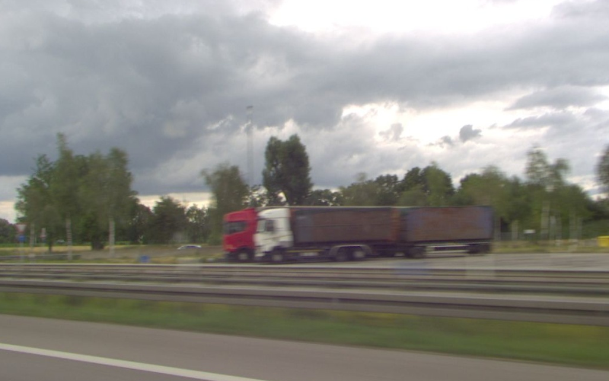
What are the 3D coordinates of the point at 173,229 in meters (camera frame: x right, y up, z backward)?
(-17.41, -5.13, -77.65)

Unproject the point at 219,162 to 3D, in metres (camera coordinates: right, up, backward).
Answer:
(-7.84, 2.37, -54.60)

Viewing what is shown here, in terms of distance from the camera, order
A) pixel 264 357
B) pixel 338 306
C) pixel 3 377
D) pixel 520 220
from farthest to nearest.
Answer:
1. pixel 520 220
2. pixel 338 306
3. pixel 264 357
4. pixel 3 377

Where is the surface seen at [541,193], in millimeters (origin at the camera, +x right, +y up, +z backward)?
(21406, -256, -52179)

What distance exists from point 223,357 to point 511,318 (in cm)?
412

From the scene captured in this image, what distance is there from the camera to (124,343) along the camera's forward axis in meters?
9.29

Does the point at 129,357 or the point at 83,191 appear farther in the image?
the point at 83,191

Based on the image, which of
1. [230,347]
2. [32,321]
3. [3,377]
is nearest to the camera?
[3,377]

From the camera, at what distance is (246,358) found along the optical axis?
7965 mm

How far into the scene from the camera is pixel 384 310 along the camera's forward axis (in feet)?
30.2

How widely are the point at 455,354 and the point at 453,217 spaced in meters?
36.3

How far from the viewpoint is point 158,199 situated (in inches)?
3129

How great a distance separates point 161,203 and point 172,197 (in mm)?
1800

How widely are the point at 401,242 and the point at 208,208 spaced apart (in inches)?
737

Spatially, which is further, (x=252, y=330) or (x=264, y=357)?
(x=252, y=330)

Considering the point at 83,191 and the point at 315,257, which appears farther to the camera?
the point at 83,191

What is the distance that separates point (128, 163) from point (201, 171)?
6.36m

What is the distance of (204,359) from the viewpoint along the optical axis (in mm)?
7813

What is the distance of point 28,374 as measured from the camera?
697cm

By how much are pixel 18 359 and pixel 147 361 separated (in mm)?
1854

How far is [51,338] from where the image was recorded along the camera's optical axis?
9.80 m

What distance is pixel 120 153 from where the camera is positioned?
168ft

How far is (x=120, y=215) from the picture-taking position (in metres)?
51.9
